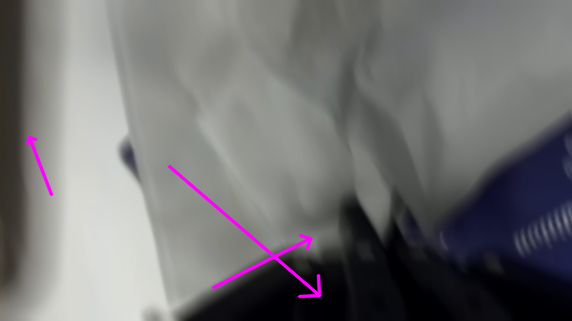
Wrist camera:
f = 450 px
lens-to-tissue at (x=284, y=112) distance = 0.159 metres.
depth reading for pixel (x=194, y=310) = 0.099 metres.
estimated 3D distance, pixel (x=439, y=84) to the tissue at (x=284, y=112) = 0.052 metres.
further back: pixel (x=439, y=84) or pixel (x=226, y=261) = Pixel (x=226, y=261).
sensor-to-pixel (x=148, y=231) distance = 0.214 metres.
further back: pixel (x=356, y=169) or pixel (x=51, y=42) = Pixel (x=51, y=42).
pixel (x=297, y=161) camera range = 0.158 metres.
